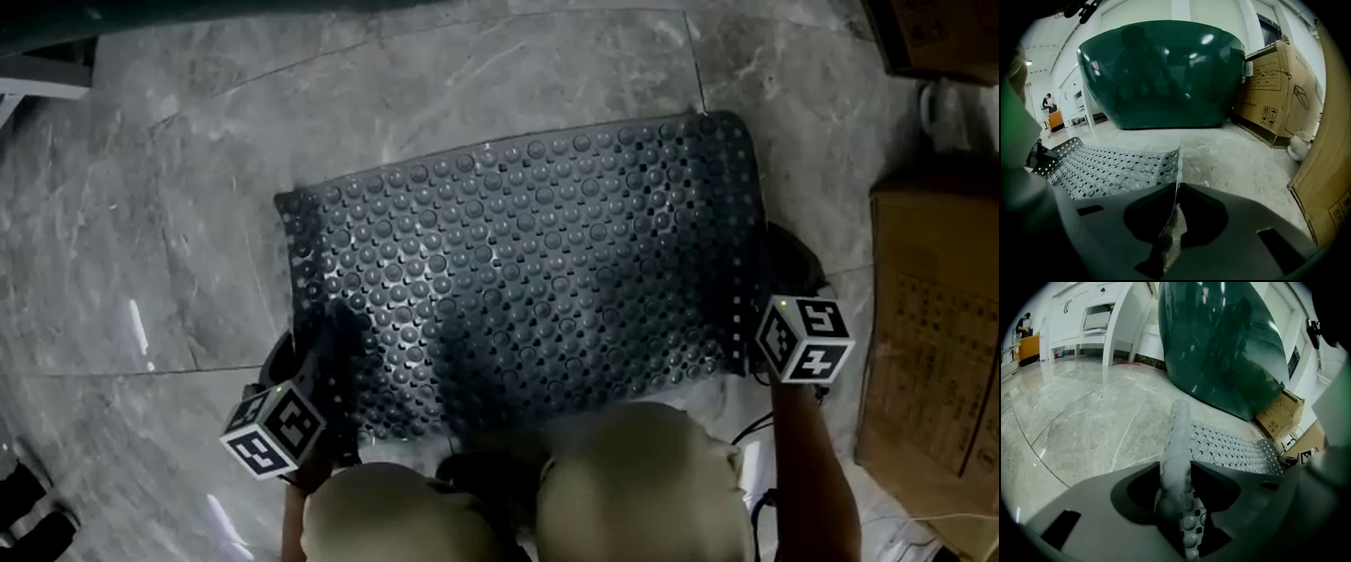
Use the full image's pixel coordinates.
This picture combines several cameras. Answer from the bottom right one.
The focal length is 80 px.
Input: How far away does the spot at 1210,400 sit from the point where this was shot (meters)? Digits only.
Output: 0.420
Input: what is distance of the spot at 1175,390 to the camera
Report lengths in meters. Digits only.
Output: 0.420
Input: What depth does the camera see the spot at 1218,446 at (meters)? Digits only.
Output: 0.169
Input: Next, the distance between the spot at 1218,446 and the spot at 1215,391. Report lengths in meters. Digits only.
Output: 0.310
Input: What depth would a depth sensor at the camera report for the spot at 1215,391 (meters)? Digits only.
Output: 0.375
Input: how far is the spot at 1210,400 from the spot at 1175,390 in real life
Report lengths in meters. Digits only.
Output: 0.196
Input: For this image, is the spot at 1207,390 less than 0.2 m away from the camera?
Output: no
